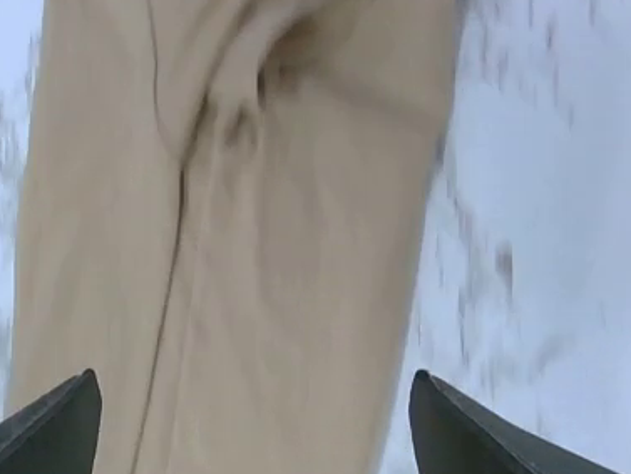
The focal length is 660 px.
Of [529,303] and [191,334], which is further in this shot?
[191,334]

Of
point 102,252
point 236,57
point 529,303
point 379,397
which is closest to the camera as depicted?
point 529,303

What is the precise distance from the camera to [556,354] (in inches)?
10.66

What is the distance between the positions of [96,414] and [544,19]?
22.7 centimetres

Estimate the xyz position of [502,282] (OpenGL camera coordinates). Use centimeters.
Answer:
(7.7, -1.9, -27.8)

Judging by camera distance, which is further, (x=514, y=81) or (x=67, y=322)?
(x=67, y=322)

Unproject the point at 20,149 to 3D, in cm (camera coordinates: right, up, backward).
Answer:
(-17.2, 5.1, -37.6)

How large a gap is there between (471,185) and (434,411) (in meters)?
0.167

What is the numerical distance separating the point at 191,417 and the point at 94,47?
205 millimetres

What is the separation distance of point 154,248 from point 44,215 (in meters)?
0.080

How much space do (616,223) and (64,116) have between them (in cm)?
28.1

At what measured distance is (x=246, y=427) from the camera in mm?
325

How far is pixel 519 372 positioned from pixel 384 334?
0.195 ft

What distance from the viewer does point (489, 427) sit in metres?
0.108

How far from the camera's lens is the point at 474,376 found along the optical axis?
0.929 feet

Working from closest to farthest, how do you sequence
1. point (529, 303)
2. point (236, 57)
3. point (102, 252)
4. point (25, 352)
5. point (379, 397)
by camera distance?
point (529, 303) → point (379, 397) → point (236, 57) → point (102, 252) → point (25, 352)

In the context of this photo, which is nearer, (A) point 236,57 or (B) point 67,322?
(A) point 236,57

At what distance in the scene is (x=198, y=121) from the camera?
330 mm

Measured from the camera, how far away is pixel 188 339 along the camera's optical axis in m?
0.336

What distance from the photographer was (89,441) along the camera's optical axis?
0.134 m

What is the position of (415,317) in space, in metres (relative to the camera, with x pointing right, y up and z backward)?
(0.044, -0.036, -0.292)

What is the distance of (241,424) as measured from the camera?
0.326 meters

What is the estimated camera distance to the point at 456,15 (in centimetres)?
28.3
